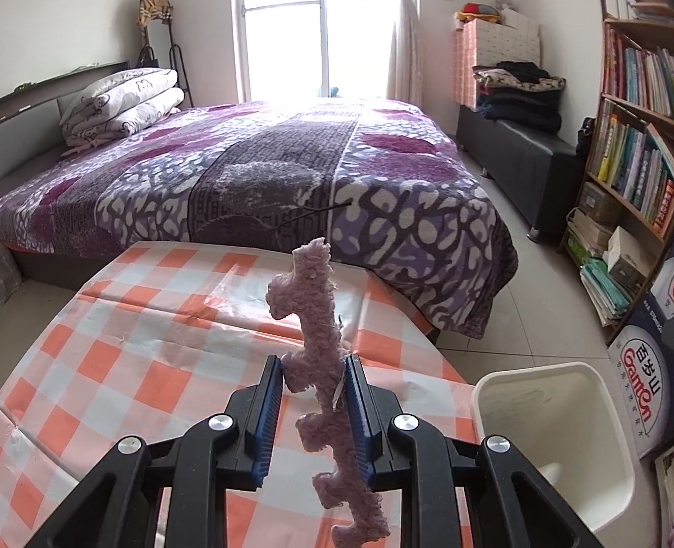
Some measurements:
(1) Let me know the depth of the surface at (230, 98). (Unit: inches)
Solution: I'd say 86.6 in.
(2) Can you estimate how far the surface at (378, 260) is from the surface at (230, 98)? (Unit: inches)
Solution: Approximately 97.8 in.
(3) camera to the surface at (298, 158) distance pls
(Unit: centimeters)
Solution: Estimated at 56.7 cm.
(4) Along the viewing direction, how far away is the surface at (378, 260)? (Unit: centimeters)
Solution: 47.3 cm, roughly.
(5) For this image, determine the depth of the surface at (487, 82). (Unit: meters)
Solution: I'd say 1.233 m.
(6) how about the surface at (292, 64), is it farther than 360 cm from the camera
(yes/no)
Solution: No
